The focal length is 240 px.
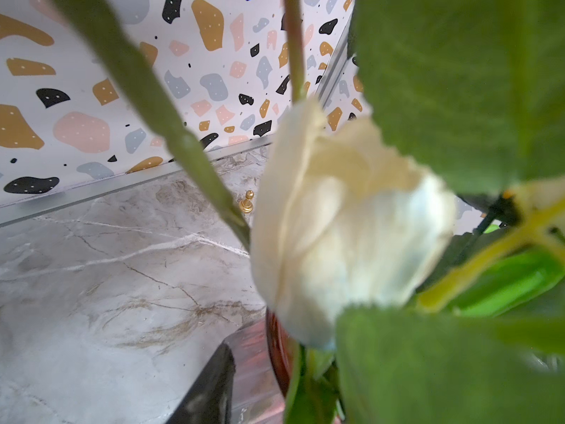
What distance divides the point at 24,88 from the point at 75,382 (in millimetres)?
267

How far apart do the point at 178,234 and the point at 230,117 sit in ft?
0.819

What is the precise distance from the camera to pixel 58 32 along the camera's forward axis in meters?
0.230

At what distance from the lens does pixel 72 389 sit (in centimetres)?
21.0

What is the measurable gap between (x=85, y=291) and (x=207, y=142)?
0.993 ft

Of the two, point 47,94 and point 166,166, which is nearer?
point 47,94

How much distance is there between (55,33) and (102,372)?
11.91 inches

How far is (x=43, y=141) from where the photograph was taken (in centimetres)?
27.6

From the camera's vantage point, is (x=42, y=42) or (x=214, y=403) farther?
(x=42, y=42)

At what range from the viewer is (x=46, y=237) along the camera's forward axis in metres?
0.273

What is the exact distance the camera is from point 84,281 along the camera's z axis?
26.1cm

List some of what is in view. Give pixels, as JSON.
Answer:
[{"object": "cream bud", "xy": [346, 227]}]

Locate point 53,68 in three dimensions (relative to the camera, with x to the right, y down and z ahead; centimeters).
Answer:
(-22.8, -13.3, 24.3)

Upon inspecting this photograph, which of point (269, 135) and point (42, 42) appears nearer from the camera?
point (42, 42)

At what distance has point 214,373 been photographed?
7.6cm

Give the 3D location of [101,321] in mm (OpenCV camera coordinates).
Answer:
(-190, 107, 246)

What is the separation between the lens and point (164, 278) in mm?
293

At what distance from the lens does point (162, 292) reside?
283 millimetres
